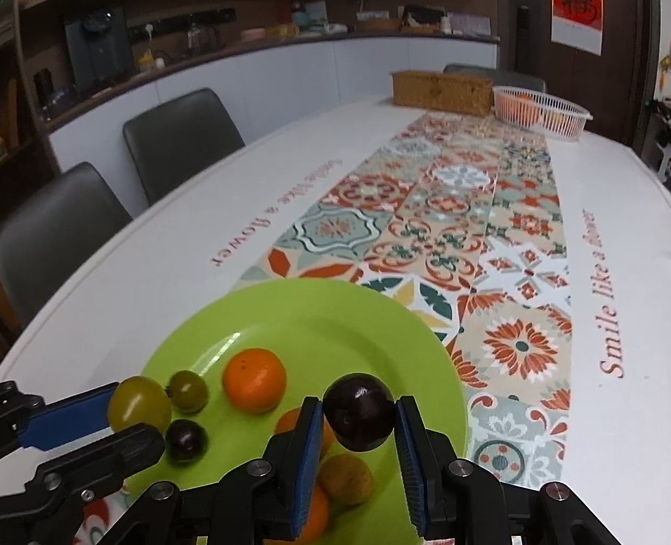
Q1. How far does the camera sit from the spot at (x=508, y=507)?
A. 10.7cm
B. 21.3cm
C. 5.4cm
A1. C.

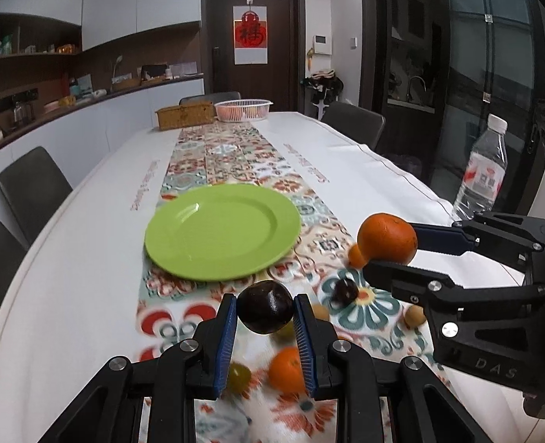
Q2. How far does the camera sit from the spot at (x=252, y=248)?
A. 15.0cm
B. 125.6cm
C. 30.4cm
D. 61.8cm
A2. C.

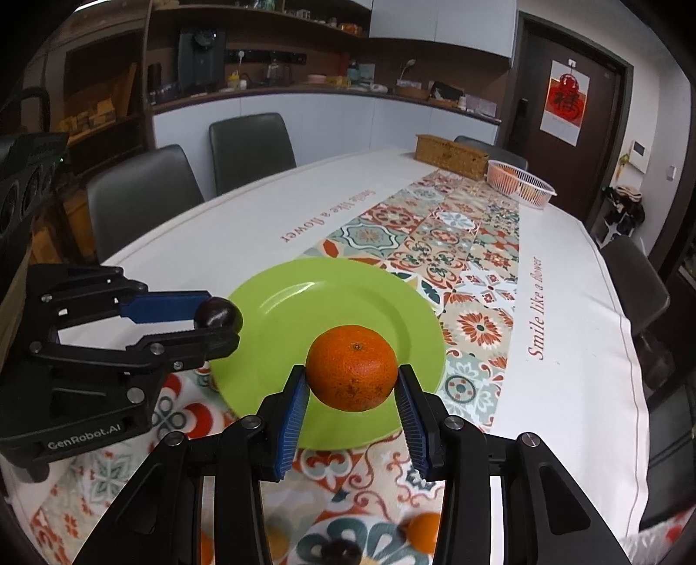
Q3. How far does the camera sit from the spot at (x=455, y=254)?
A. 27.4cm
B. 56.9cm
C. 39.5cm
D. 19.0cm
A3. C.

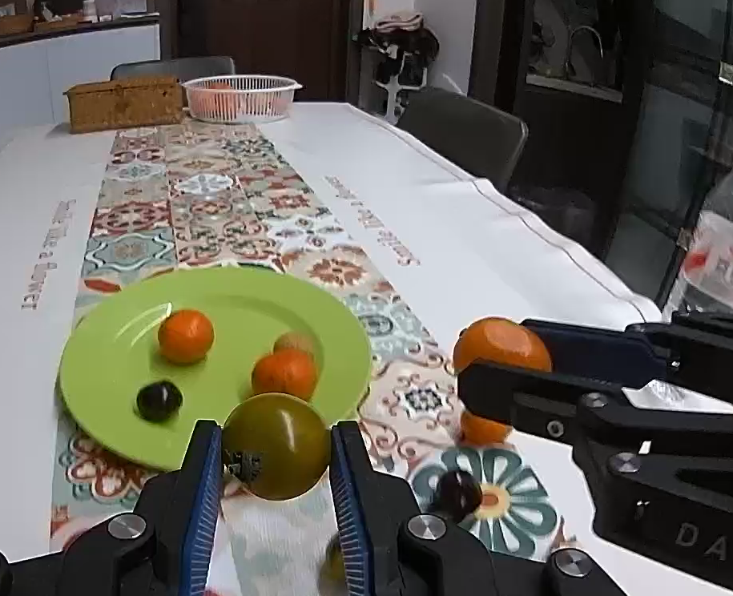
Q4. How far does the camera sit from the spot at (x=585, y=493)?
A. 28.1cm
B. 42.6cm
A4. A.

